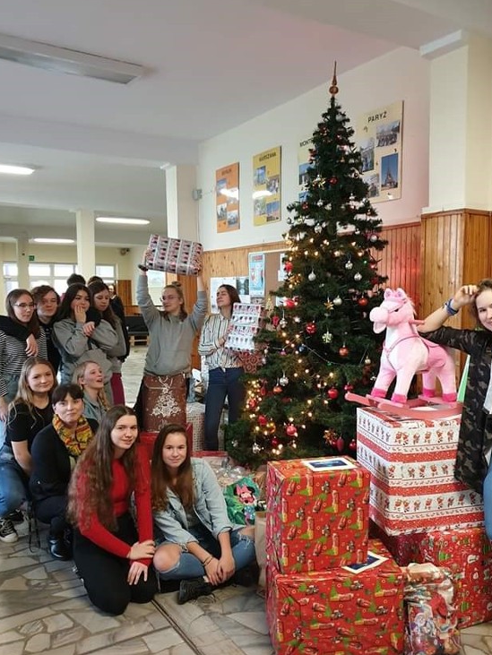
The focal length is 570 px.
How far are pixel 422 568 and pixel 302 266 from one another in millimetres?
1909

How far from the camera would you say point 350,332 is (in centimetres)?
349

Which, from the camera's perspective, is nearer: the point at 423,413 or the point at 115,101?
the point at 423,413

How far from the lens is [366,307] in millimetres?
3509

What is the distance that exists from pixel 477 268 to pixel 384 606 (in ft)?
7.46

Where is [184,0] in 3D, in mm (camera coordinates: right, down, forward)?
(-377, -2005, 3582)

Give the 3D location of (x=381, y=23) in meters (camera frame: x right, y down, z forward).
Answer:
(0.79, -1.78, 3.38)

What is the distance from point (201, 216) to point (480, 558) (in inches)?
221

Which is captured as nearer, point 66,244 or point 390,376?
point 390,376

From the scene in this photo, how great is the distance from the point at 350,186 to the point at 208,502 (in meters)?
2.04

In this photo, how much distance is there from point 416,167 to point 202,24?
1780 millimetres

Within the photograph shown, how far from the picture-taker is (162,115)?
5.97 meters

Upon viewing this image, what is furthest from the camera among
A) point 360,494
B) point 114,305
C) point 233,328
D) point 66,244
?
point 66,244

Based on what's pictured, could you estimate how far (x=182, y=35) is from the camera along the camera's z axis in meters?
4.10

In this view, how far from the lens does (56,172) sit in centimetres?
855

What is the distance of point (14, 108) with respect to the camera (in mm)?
5789

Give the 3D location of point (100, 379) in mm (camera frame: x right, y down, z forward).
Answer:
(-906, 326, 3595)

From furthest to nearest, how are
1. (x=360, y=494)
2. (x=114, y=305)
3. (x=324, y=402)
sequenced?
(x=114, y=305)
(x=324, y=402)
(x=360, y=494)

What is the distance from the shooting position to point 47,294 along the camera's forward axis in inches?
161

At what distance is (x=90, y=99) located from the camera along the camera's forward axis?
5.44 m

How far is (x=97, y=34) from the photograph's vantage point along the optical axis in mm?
4106

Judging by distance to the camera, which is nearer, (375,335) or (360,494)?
(360,494)

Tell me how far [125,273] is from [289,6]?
1760 centimetres
